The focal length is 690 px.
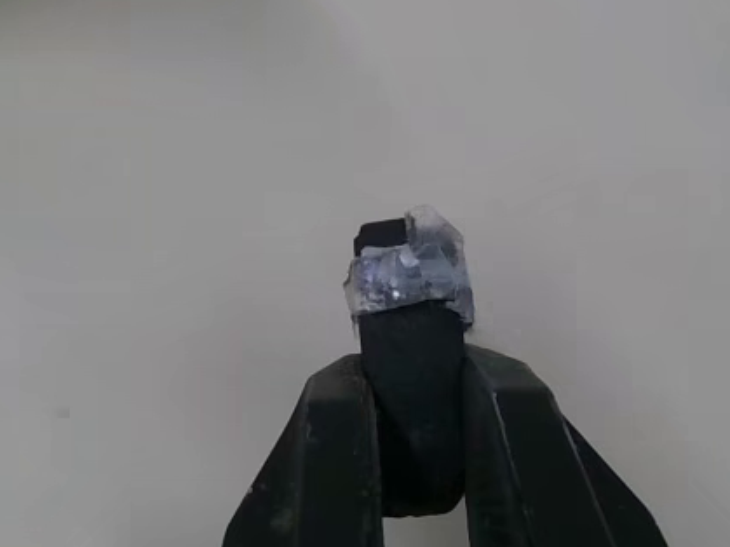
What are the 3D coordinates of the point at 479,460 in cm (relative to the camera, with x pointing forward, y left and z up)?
(7.6, -1.3, -2.1)

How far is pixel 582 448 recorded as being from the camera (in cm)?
7.1

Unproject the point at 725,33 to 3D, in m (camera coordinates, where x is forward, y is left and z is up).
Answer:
(0.168, -0.086, 0.057)

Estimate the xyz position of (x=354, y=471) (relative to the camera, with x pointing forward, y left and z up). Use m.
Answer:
(0.068, 0.001, -0.020)

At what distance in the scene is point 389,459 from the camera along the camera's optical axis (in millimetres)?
83

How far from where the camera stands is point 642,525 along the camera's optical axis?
0.065 meters

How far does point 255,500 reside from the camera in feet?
0.223

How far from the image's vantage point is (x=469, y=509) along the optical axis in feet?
0.259

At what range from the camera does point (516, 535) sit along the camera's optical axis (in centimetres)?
6.4

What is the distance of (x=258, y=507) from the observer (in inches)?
2.65

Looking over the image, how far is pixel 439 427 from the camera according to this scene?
8.4 cm

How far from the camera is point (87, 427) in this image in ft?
0.372
